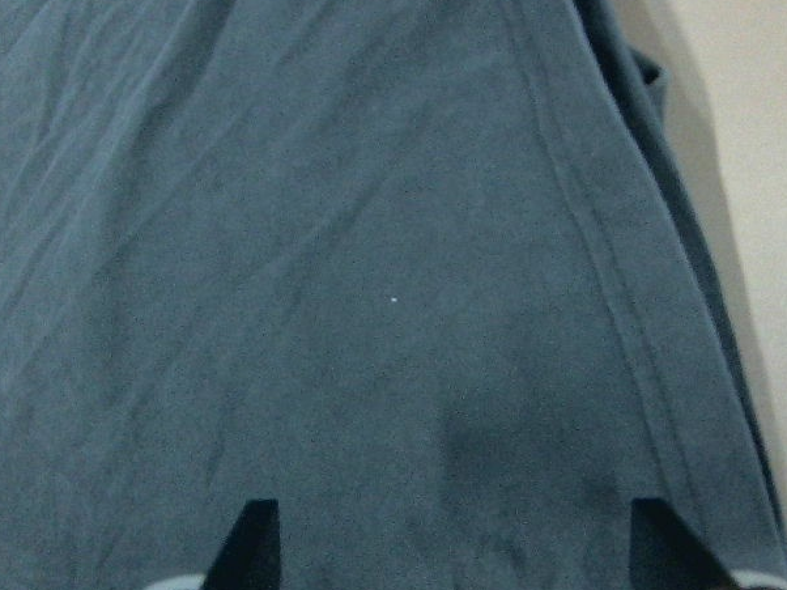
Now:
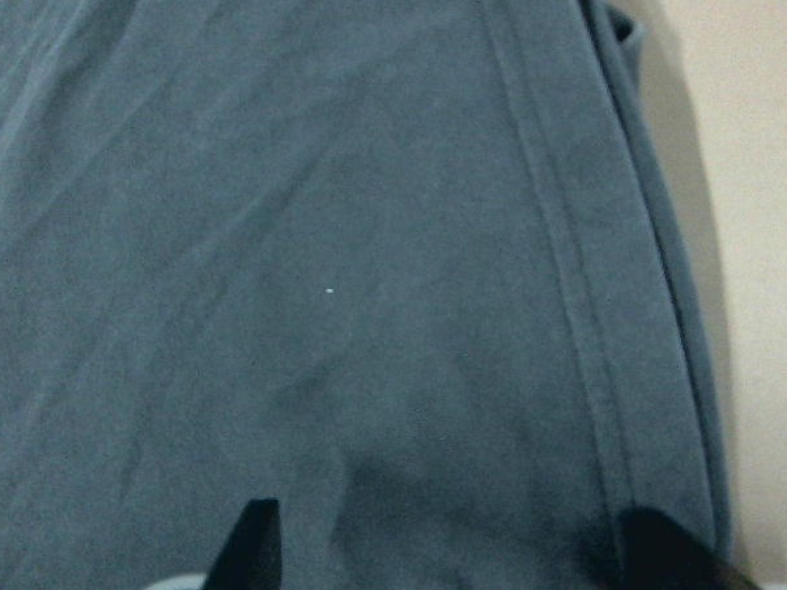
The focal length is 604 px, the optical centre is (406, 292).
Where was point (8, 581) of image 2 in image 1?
[111, 561]
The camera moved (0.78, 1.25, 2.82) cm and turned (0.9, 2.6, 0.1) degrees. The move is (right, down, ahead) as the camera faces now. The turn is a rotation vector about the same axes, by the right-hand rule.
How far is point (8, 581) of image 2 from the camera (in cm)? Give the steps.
In image 1: (111, 561)
Lens distortion: small
With the camera's turn undone = (111, 561) rotated by (-0.9, -2.6, -0.1) degrees = (74, 580)
Disparity in x = 74 - 8 = 66 px
Pixels from centre = 74 - 406 = -332 px
Depth = (focal length * move right - pixels from centre * move ahead) / disparity = (604 * 0.78 - (-332) * 2.82) / 66 = (471.12 - (-936.24)) / 66 = 1407.36 / 66 = 21.3 cm
